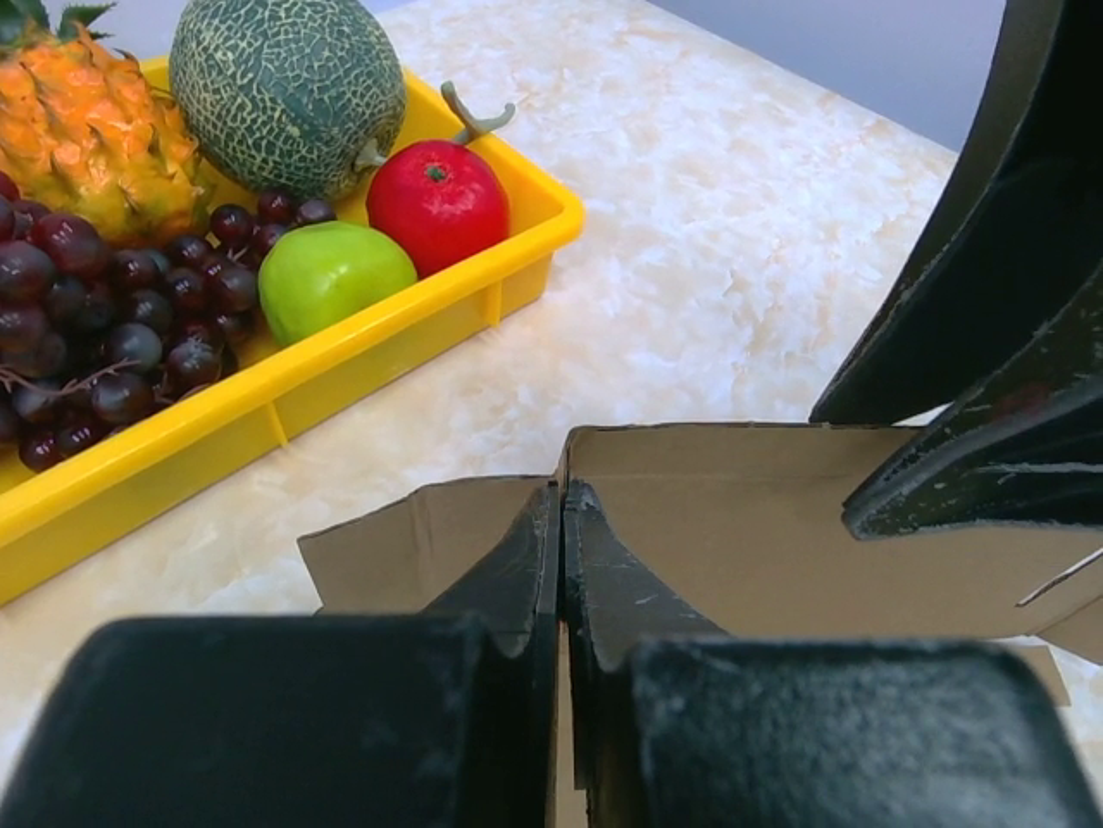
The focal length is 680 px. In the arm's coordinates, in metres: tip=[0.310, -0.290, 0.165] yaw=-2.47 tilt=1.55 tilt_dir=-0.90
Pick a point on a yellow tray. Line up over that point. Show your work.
Yellow tray: pixel (62, 513)
Spot straight below the gripper: (524, 700)
Gap right in the image ≈ -0.173 m
Gap up in the image ≈ 0.043 m
Image right, in the arm's axes = (cos(yaw), sin(yaw)) = (cos(-2.47), sin(-2.47)) = (-0.783, -0.622)
Image up, in the arm's axes = (-sin(yaw), cos(yaw)) = (0.622, -0.783)
Move = gap right · image right + gap up · image up = -0.173 · (-0.783, -0.622) + 0.043 · (0.622, -0.783) = (0.162, 0.074) m
Goal = tip + move = (0.310, -0.290) + (0.162, 0.074) = (0.472, -0.216) m
Length of the move = √(0.162² + 0.074²) = 0.178 m
Lined up before moving (within 0.02 m)? 0.178 ≥ 0.02, so no
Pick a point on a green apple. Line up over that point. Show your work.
Green apple: pixel (328, 271)
Spot straight below the gripper: (524, 700)
Gap right in the image ≈ -0.099 m
Gap up in the image ≈ 0.154 m
Image right, in the arm's axes = (cos(yaw), sin(yaw)) = (cos(-2.47), sin(-2.47)) = (-0.783, -0.622)
Image up, in the arm's axes = (-sin(yaw), cos(yaw)) = (0.622, -0.783)
Move = gap right · image right + gap up · image up = -0.099 · (-0.783, -0.622) + 0.154 · (0.622, -0.783) = (0.173, -0.059) m
Goal = tip + move = (0.310, -0.290) + (0.173, -0.059) = (0.483, -0.349) m
Length of the move = √(0.173² + (-0.059)²) = 0.183 m
Lined up before moving (within 0.02 m)? 0.183 ≥ 0.02, so no
